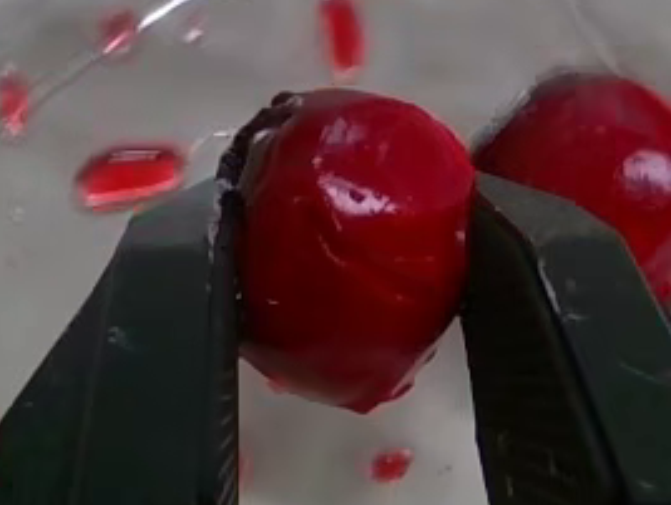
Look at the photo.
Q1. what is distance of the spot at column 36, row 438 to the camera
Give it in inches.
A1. Maybe 2.6 inches.

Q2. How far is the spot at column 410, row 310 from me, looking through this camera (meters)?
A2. I'd estimate 0.087 meters.

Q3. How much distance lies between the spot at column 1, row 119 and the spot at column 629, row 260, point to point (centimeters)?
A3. Estimated: 7.5 centimeters.

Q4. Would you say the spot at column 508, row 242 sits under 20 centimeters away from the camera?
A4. yep

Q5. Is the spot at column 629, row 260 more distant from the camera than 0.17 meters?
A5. nope

